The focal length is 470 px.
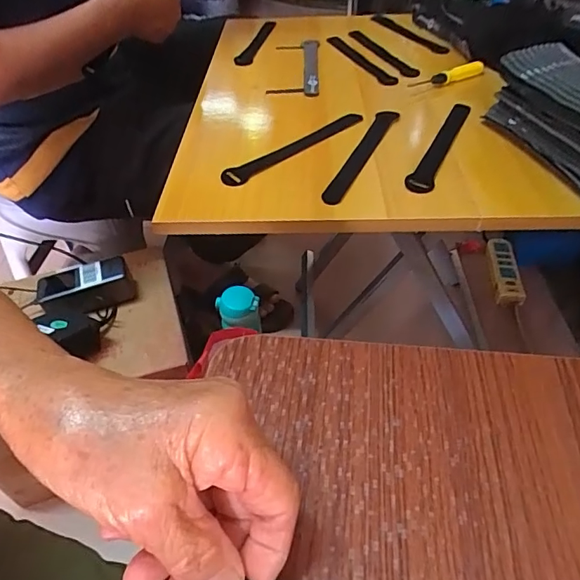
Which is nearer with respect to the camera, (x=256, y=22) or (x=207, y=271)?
(x=256, y=22)

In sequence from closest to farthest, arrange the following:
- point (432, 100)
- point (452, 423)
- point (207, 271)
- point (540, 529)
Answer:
point (540, 529) < point (452, 423) < point (432, 100) < point (207, 271)

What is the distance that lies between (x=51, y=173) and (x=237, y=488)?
0.707 meters

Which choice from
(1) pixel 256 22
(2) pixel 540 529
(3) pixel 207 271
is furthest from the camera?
(3) pixel 207 271

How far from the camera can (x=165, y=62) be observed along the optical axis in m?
0.724

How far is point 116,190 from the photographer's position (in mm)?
741

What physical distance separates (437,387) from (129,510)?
6.87 inches

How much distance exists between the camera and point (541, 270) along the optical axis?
1.112m

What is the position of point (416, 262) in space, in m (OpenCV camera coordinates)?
(0.190, -0.042, 0.712)

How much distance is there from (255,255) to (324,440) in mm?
907

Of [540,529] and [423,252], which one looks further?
[423,252]

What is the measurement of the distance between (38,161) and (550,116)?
26.87 inches

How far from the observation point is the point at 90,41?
0.694m

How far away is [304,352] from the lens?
0.284m

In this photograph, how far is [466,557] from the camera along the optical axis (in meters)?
0.203

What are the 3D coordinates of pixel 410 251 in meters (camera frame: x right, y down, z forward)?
(0.178, -0.057, 0.697)

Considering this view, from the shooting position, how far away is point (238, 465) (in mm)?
165

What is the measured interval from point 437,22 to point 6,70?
65.3 cm

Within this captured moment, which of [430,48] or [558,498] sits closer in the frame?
[558,498]

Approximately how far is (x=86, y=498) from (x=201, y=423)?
1.80 inches

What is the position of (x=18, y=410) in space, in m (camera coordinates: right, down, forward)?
(-0.098, 0.044, 0.171)

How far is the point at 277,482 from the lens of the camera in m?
0.175

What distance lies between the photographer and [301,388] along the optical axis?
269 mm
